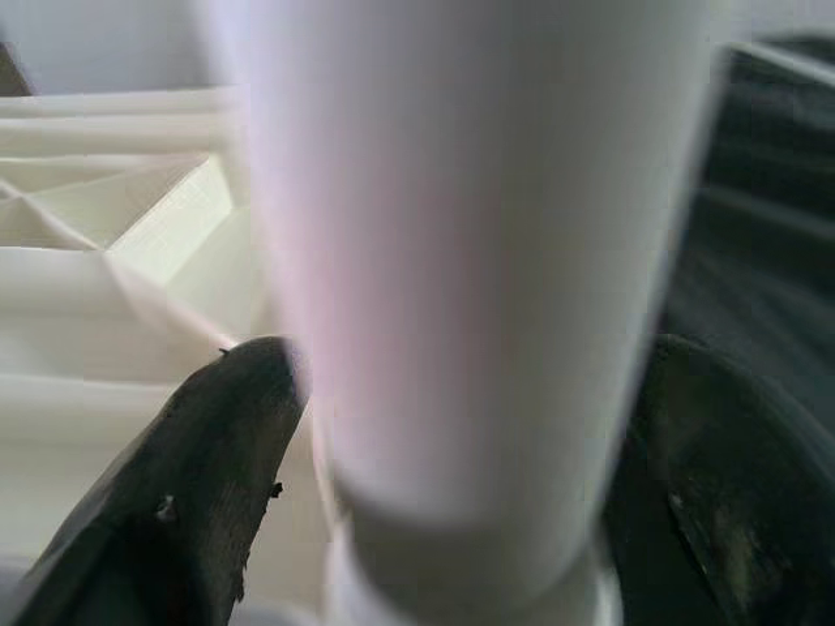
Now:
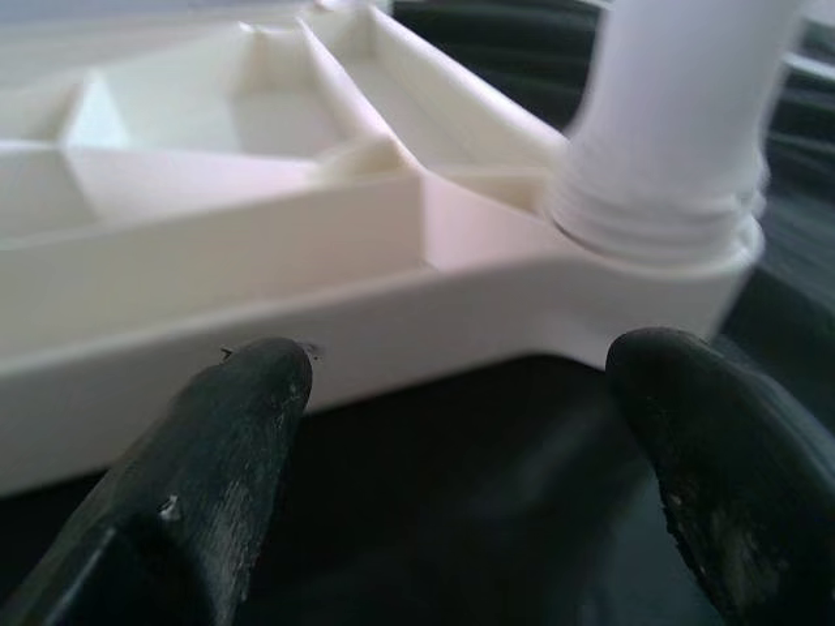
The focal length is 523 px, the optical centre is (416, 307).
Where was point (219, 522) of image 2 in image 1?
on the gripper
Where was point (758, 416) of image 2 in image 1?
on the gripper
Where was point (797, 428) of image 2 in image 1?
on the gripper
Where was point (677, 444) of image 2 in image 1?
on the gripper
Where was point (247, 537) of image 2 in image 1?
on the gripper
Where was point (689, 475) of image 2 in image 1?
on the gripper
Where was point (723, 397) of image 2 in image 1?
on the gripper
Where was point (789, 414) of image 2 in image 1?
on the gripper
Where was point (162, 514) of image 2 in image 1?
on the gripper
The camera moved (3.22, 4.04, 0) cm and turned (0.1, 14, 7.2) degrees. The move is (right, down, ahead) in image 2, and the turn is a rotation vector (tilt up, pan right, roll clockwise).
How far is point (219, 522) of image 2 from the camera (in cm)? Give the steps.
Same point in image 1: it moves with the camera, so can't triangulate
Depth ≈ 6.1 cm
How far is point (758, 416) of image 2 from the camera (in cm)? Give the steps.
Same point in image 1: it moves with the camera, so can't triangulate
Depth ≈ 6.5 cm
